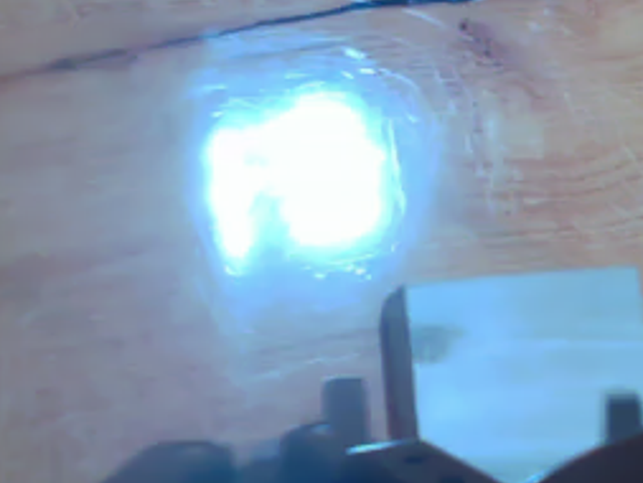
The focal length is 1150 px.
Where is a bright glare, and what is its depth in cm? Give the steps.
Location: (296, 163)
Edges: (208, 187), (387, 164)
Size in pixels = √((387 − 208)² + (187 − 164)²) = 180 px
Actual size ≈ 4.7 cm
Distance = focal length × actual size ÷ size in pixels = 1150 × 4.7 ÷ 180 = 30.0 cm
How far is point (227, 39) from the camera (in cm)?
30.2
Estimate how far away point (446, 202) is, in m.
0.295
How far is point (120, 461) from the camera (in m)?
0.283
